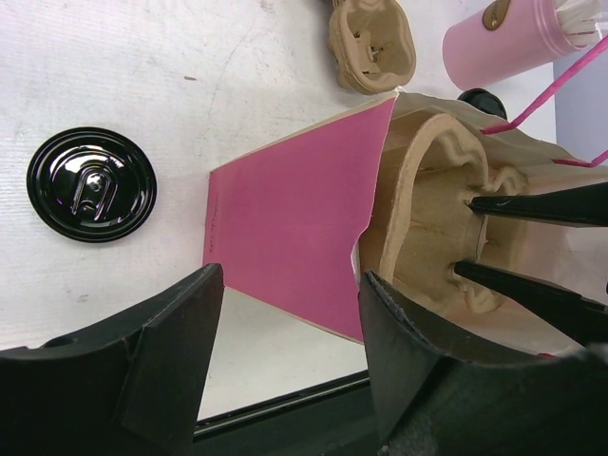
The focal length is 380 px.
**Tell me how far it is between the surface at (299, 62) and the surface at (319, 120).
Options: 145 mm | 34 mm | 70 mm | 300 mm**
70 mm

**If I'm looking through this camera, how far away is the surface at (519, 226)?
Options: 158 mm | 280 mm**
280 mm

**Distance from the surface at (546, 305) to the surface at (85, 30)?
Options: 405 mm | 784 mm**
405 mm

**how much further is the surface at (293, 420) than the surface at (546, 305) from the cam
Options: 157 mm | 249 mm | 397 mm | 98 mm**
249 mm

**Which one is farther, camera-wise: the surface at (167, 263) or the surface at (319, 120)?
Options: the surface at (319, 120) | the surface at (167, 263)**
the surface at (319, 120)

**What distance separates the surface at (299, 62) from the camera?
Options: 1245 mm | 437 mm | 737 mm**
437 mm

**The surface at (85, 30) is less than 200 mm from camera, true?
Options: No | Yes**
No

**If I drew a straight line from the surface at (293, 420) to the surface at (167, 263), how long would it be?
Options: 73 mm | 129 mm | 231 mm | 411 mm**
231 mm

